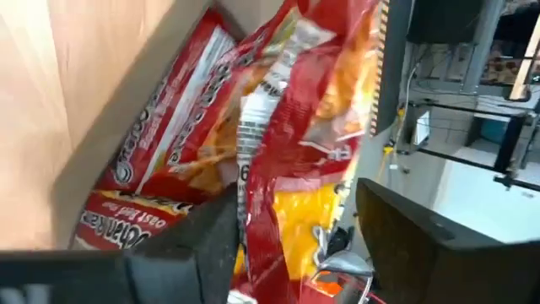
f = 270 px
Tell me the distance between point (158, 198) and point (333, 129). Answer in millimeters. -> 91 mm.
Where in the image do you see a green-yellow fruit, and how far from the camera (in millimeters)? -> No green-yellow fruit in view.
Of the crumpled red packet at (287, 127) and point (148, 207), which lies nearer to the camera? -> The crumpled red packet at (287, 127).
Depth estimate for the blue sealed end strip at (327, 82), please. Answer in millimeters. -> Not in this picture.
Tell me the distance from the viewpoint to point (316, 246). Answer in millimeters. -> 93 mm.
